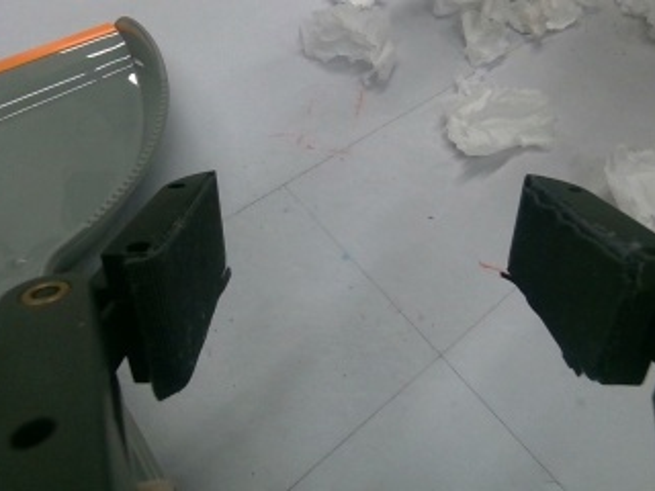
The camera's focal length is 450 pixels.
[request] How far is pixel <89, 25> located from the dustpan at pixel <9, 174>? Answer in a sentence.
[reply] The distance is about 103 millimeters.
[request] Tell me the distance from the viewpoint to the dustpan at pixel <9, 174>. Tell me briefly.
[reply] Depth: 188 millimeters.
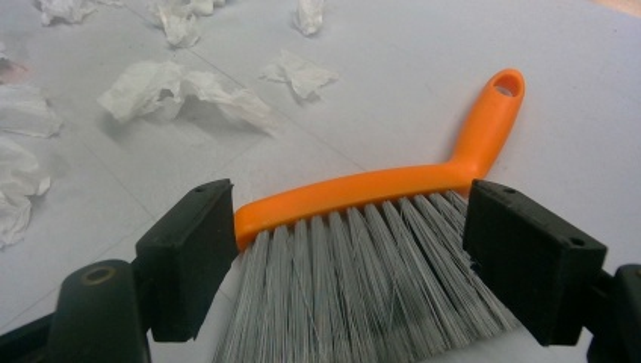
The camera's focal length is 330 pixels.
[request] How far is pixel <139, 188> located from the brush at pixel <363, 188>? Answer in a sentence.
[reply] The distance is about 110 millimeters.
[request] Tell me the distance from the viewpoint to pixel <92, 180>. Tell me briefly.
[reply] Depth: 164 millimeters.
